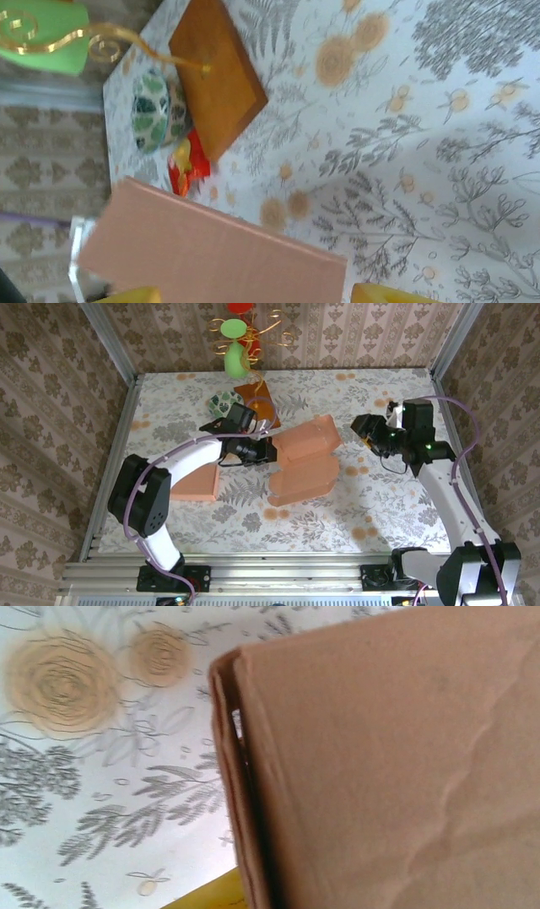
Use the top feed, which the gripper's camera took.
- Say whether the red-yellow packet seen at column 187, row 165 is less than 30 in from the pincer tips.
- Yes
